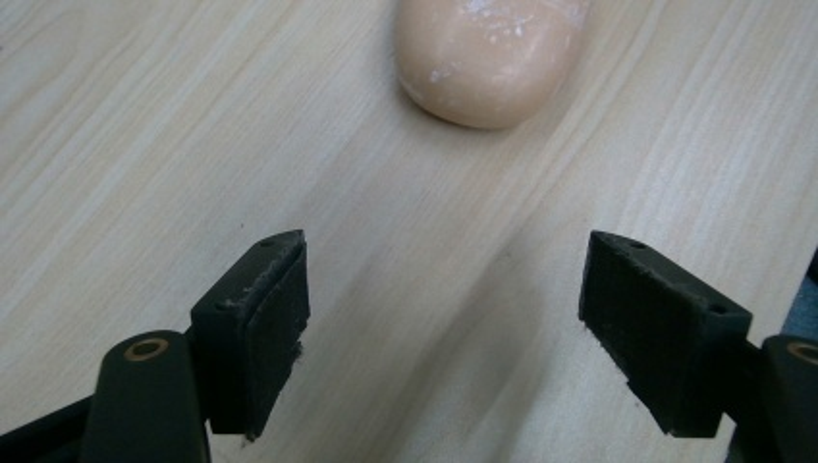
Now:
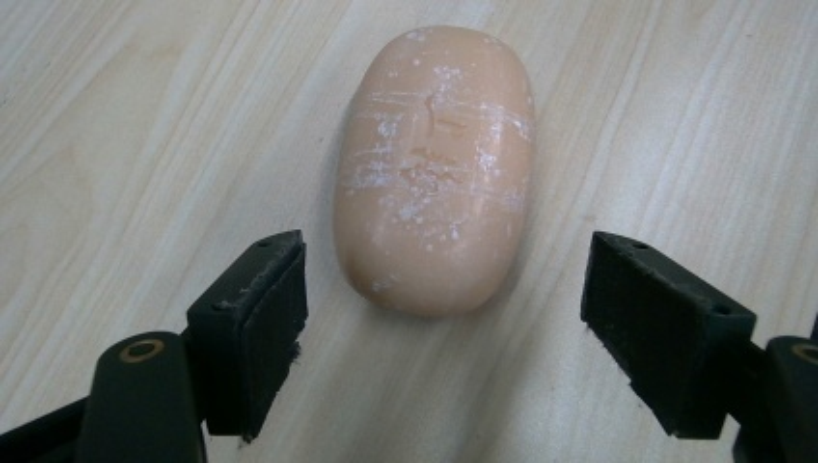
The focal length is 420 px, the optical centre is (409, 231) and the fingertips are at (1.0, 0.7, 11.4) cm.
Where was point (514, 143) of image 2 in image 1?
out of view
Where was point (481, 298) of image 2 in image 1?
[534, 104]
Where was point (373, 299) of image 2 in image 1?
[427, 95]
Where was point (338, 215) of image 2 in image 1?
[403, 13]
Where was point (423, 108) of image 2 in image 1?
out of view
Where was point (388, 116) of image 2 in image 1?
out of view
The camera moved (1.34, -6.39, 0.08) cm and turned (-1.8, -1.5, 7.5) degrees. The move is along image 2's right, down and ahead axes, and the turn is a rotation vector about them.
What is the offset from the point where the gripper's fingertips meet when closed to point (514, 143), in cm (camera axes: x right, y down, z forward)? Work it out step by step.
Match in image 1: out of view, so can't triangulate
Depth by eye ~ 12.0 cm
Right of the camera = (x - centre x) * depth / focal length = (514 - 409) * 12.0 / 420 = 3.0 cm
Down from the camera = (y - centre y) * depth / focal length = (143 - 231) * 12.0 / 420 = -2.5 cm
Offset = (right, down, depth) - fingertips = (3.0, -2.5, 12.0) - (1.0, 0.7, 11.4) = (2.0, -3.2, 0.6) cm
Between the fingers? no
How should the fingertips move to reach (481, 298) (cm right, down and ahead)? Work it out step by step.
Match in image 1: (534, 104)
Lens distortion: small
With the camera's turn undone = (534, 104) rotated by (1.8, 1.5, -7.5) degrees = (529, 72)
Shift in y = 72 - 298 = -226 px
Pixels from centre = 72 - 231 = -159 px
Depth = (focal length * move down - pixels from centre * move ahead) / shift = (420 * (-6.39) - (-159) * 0.08) / (-226) = (-2683.8 - (-12.72)) / (-226) = -2671.08 / (-226) = 11.8 cm
Right of the camera = (x - centre x) * depth / focal length = (481 - 409) * 11.8 / 420 = 2.0 cm
Down from the camera = (y - centre y) * depth / focal length = (298 - 231) * 11.8 / 420 = 1.9 cm
Offset = (right, down, depth) - fingertips = (2.0, 1.9, 11.8) - (1.0, 0.7, 11.4) = (1.0, 1.2, 0.4) cm
Between the fingers? maybe
